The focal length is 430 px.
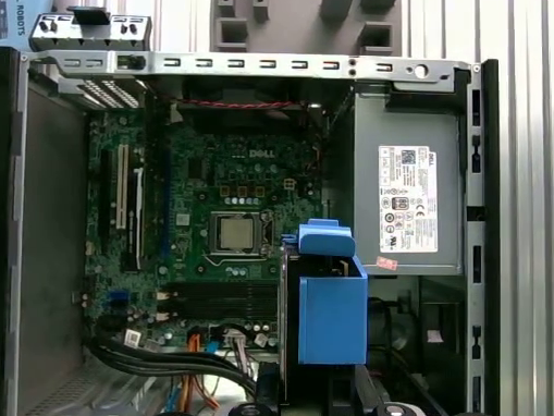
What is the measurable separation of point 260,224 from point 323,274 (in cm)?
31.8

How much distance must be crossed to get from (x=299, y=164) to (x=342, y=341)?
13.41 inches

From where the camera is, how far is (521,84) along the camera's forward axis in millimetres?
476

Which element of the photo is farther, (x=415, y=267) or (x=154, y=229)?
(x=154, y=229)

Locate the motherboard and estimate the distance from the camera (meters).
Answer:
(214, 193), 0.450 meters

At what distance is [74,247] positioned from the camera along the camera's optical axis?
0.428 meters

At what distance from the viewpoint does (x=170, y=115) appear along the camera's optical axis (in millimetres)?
441

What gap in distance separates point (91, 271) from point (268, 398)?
372 mm

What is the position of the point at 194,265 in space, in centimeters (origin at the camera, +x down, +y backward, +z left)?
(5.9, -44.6, 8.5)

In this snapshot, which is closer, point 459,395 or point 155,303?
point 459,395

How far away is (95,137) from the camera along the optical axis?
0.450 metres

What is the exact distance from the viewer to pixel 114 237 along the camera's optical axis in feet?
1.462

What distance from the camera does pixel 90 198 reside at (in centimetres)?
44.7

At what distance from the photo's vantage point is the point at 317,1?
18.57 inches

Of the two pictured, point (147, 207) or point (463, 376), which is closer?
point (463, 376)

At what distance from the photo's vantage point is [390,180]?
1.018ft

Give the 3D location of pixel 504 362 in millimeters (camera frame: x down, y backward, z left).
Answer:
(171, -465, -252)

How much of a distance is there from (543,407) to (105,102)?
56.7cm
